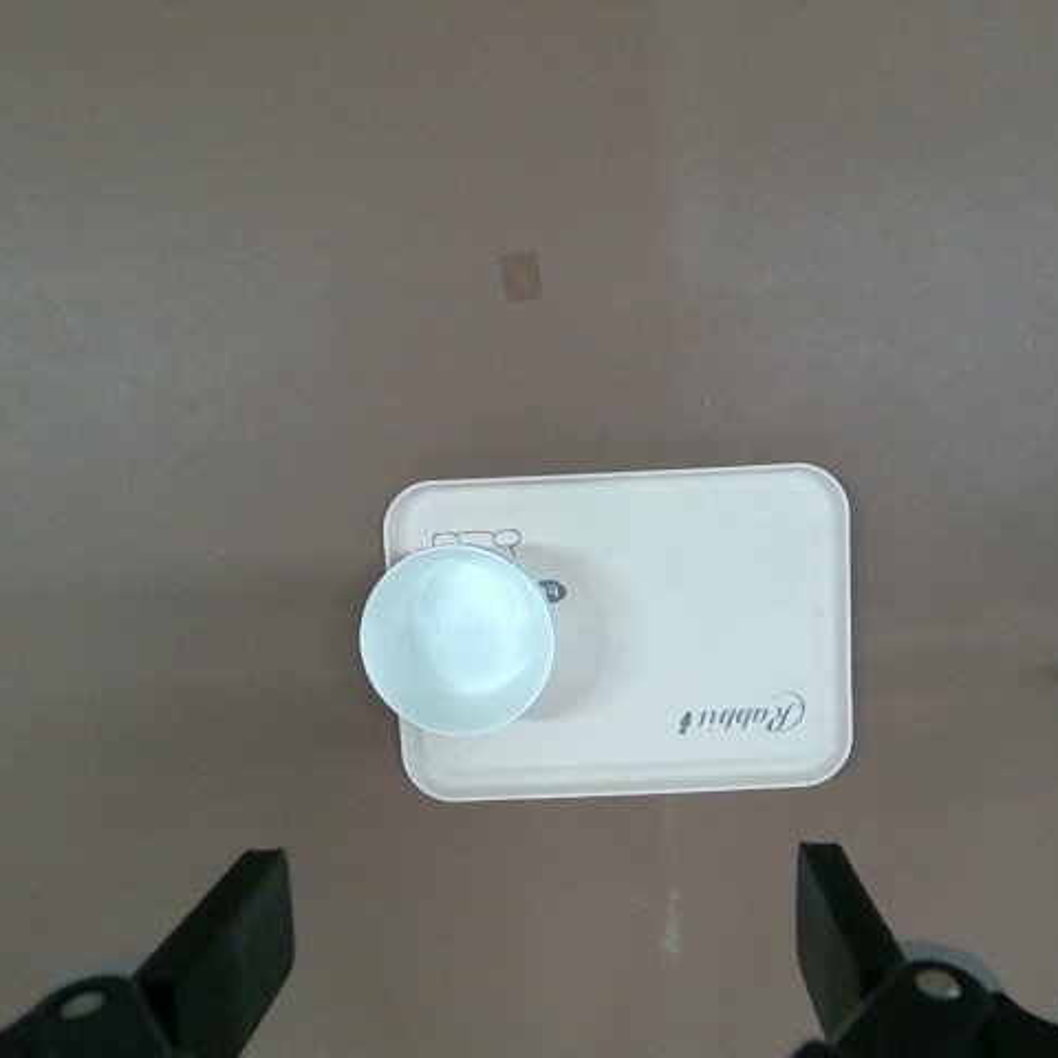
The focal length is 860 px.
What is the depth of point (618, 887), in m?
0.601
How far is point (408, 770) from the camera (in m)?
0.591
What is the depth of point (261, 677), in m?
0.587
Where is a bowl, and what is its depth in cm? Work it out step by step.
Position in the image: (457, 642)
Endpoints: (360, 641), (552, 641)
Span in the image = 552 - 360 = 192 px
Physical span ≈ 11.8 cm
Depth = focal length * physical span / span in the image = 860 * 11.8 / 192 = 52.9 cm
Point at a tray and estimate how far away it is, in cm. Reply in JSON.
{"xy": [728, 660], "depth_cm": 57.9}
